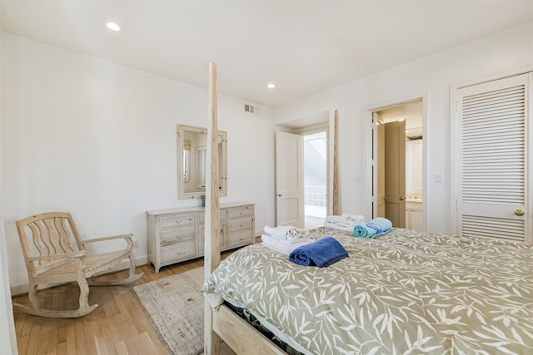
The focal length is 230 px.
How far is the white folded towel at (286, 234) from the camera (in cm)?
155.2
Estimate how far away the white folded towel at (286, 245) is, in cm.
149.5
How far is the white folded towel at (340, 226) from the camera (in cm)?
204.1
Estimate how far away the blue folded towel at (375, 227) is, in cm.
185.4
